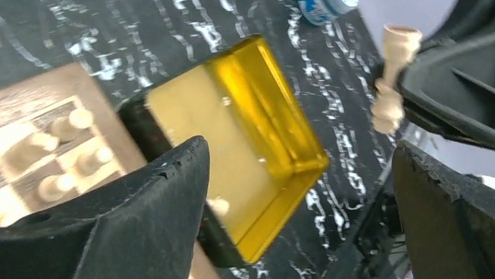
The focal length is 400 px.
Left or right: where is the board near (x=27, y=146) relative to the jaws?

Left.

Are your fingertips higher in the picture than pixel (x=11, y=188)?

Yes.

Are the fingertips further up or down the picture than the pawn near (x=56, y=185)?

Up.

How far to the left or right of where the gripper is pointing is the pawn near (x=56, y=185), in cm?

15.6 centimetres to the left.

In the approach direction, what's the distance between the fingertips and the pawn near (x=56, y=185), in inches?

1.4 inches.

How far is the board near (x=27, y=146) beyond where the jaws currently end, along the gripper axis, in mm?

41 millimetres.

